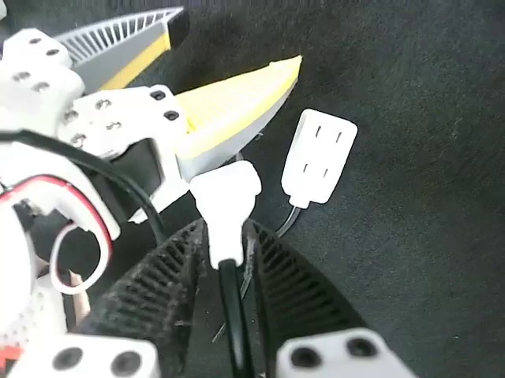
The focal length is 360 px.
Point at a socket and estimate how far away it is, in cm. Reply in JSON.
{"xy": [320, 157], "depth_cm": 19.9}
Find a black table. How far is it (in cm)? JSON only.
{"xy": [410, 236], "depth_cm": 23.5}
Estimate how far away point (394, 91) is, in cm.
20.5
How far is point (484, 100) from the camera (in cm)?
20.4
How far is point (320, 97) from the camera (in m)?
0.207
